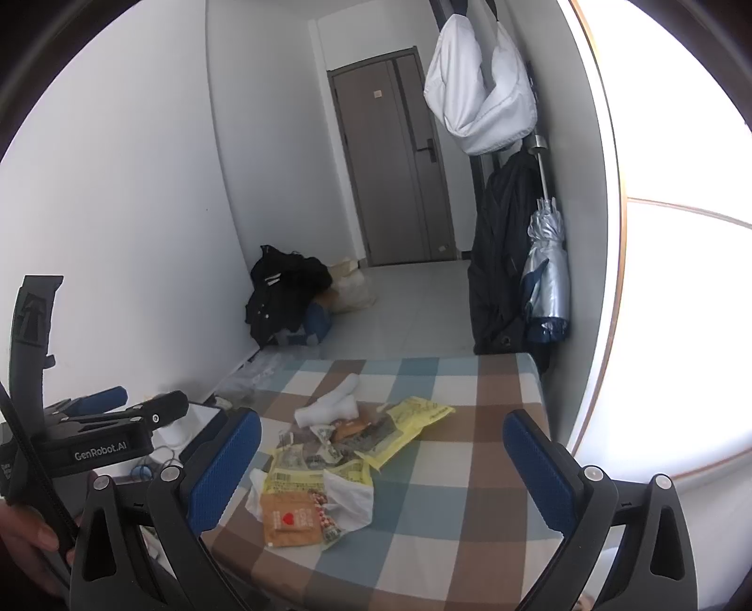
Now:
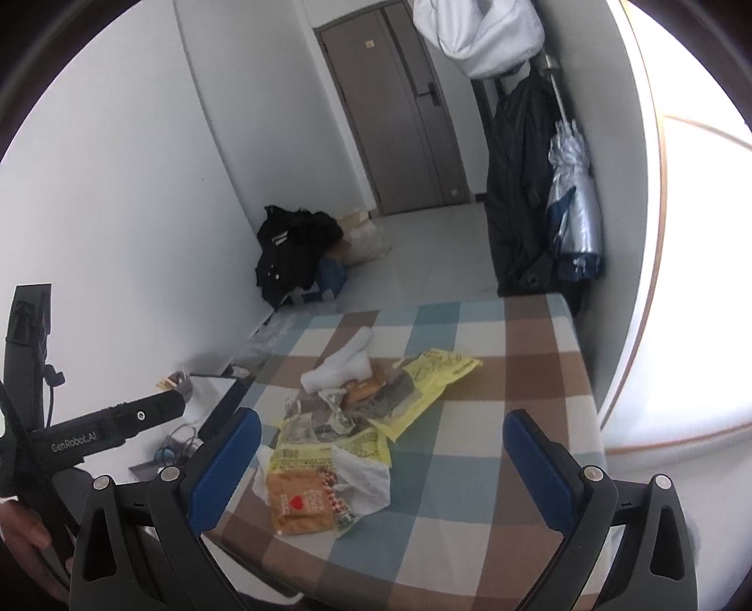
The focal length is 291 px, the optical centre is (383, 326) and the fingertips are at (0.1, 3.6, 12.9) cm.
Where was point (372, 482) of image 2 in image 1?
[357, 503]
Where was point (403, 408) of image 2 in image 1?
[385, 444]
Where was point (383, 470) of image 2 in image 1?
[369, 492]
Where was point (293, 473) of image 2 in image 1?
[286, 494]
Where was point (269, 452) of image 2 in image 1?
[262, 475]
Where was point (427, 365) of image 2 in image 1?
[408, 410]
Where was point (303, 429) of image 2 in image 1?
[295, 458]
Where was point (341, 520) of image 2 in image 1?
[328, 534]
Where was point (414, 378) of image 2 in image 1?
[396, 420]
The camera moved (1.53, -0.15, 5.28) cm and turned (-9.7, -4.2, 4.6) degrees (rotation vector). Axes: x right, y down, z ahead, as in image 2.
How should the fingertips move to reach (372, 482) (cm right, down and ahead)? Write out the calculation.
Match in image 1: (357, 503)
Lens distortion: too large to triangulate
Estimated depth ≈ 20.9 cm
Right of the camera ≈ -0.9 cm
Down from the camera ≈ 12.5 cm
From the fingertips = (right, down, depth) - fingertips = (-0.9, 12.5, 20.9) - (0.1, 3.6, 12.9) = (-1.0, 8.9, 8.0) cm
If I closed now, would that point be between the fingertips? no
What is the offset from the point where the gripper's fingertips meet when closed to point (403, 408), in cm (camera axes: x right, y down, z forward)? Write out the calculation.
Match in image 1: (385, 444)
Lens distortion: too large to triangulate
Estimated depth ≈ 26.3 cm
Right of the camera ≈ 1.9 cm
Down from the camera ≈ 7.6 cm
From the fingertips = (right, down, depth) - fingertips = (1.9, 7.6, 26.3) - (0.1, 3.6, 12.9) = (1.8, 4.0, 13.4) cm
If I closed now, would that point be between the fingertips? no
